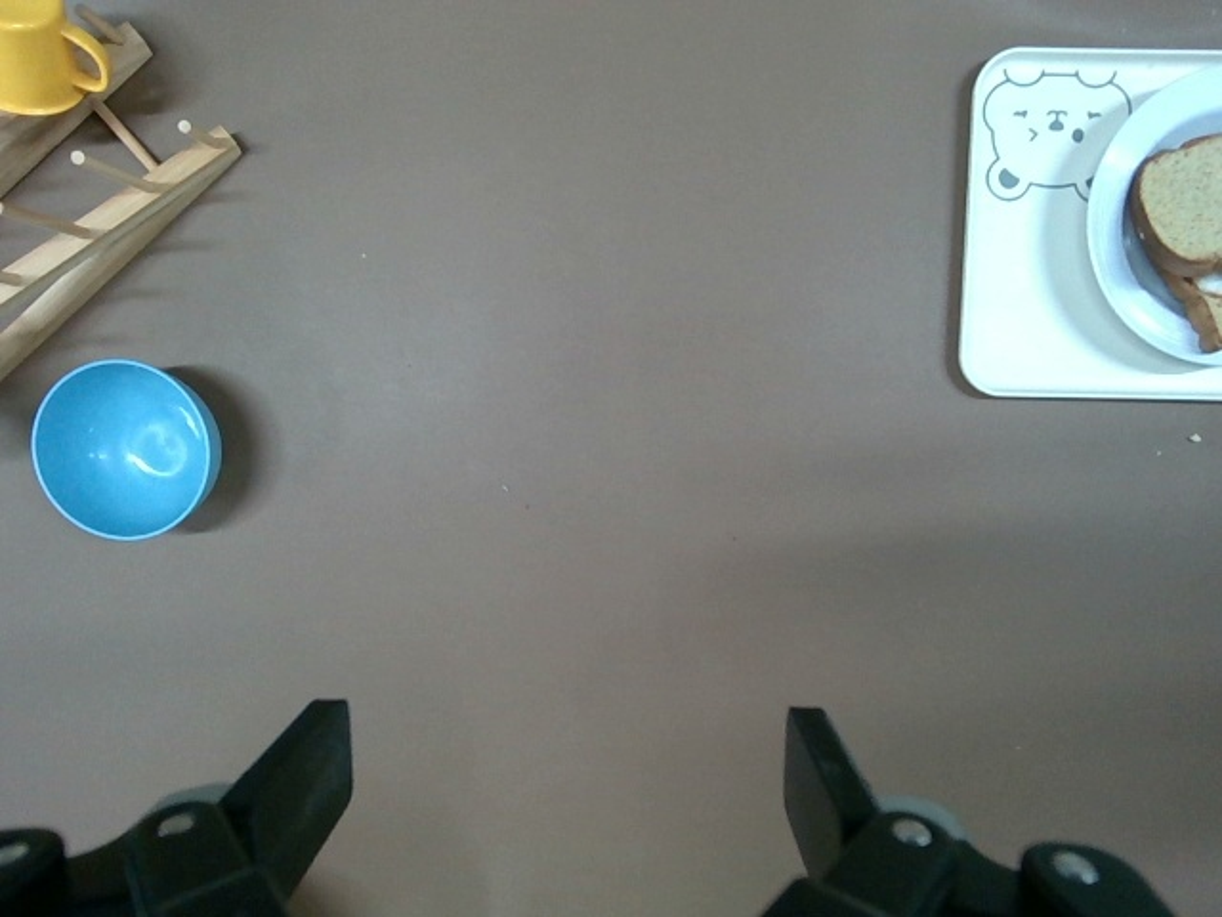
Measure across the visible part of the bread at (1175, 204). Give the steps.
Physical size ≈ 9.7 cm
Endpoints: (1175, 149), (1175, 276)
Size in pixels = 276 - 149 = 127 px
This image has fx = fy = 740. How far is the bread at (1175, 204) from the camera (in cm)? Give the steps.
Depth = focal length · physical size / size in pixels = 740 · 9.7 / 127 = 56.5 cm
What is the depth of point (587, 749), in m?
0.62
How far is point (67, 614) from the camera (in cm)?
60.8
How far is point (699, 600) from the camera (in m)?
0.61
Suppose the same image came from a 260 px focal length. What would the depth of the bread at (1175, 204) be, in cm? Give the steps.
Depth = focal length · physical size / size in pixels = 260 · 9.7 / 127 = 19.9 cm
